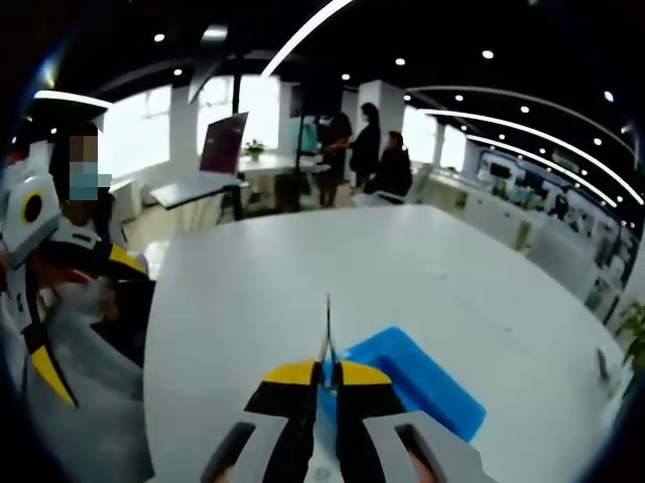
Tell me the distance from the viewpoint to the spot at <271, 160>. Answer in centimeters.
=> Approximately 255.8 cm.
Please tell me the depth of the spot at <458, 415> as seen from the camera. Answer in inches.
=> Approximately 6.2 in.
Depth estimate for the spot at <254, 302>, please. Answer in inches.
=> Approximately 13.5 in.
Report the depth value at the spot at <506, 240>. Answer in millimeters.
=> Approximately 1640 mm.
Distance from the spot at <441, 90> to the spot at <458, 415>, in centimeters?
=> Approximately 457.7 cm.
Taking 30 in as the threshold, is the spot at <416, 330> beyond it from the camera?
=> No.
